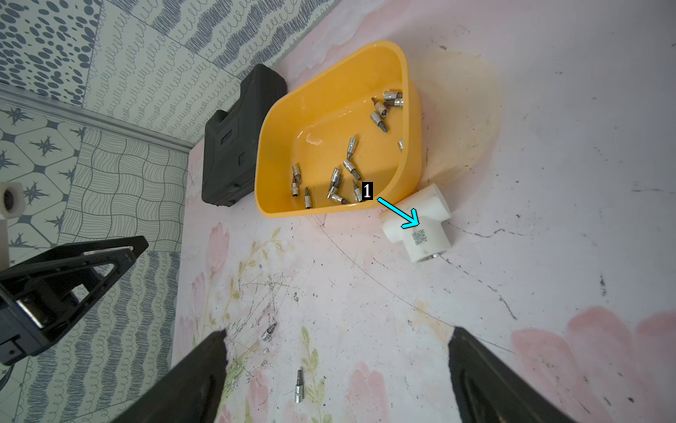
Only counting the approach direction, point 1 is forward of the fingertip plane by thirteen centimetres.
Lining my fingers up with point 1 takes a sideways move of seven centimetres right.
